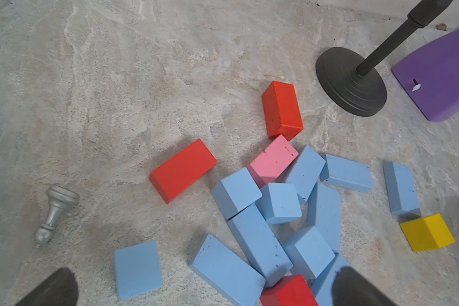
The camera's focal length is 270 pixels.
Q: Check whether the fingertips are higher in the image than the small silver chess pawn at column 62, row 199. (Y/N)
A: N.
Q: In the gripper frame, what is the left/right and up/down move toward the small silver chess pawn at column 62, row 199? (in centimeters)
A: In the end effector's frame, pointing the fingers straight at the small silver chess pawn at column 62, row 199 calls for a shift of 10.3cm to the left and 4.6cm down.
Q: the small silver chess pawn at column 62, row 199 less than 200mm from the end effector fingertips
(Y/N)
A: Y
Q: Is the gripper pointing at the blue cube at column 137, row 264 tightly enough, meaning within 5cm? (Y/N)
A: N
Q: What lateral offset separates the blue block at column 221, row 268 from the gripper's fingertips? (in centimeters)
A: Lining my fingers up with the blue block at column 221, row 268 takes a sideways move of 1.2cm to the right.
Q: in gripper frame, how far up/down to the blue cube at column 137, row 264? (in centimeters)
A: The TCP, moving up or down in gripper coordinates to center on the blue cube at column 137, row 264, needs to go 7.4cm down.
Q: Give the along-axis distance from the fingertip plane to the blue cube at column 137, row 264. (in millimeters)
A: Along where the gripper points, the separation between its tips and the blue cube at column 137, row 264 is 60mm.
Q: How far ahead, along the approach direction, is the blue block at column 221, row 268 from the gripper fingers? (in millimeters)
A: The blue block at column 221, row 268 lies ahead of the gripper tips, along the gripper axis, by 80mm.
